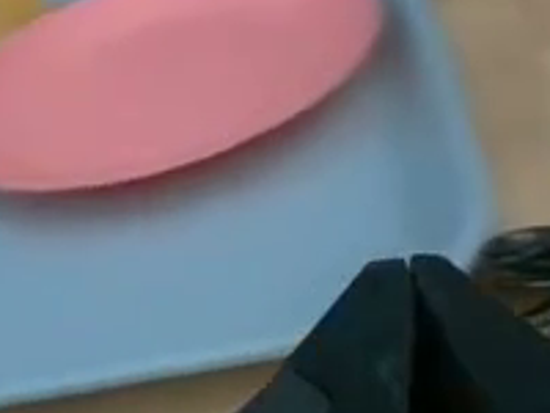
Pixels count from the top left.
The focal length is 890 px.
> What's the depth to the surface at column 119, row 166?
It's 41.6 centimeters away.
> depth from camera for the surface at column 229, row 114
I'd say 43.4 centimeters.
> what depth is the surface at column 94, row 100 at
About 48.4 centimeters from the camera.
> Between the surface at column 94, row 199 and the surface at column 287, row 9, which is further from where the shot was taken?
The more distant is the surface at column 287, row 9.
> Is the camera closer to the surface at column 12, row 17 than to the surface at column 290, row 50?
No.
> Taking depth into account, what's the distance between the surface at column 94, row 100 and the surface at column 290, row 50?
Roughly 10.9 centimeters.
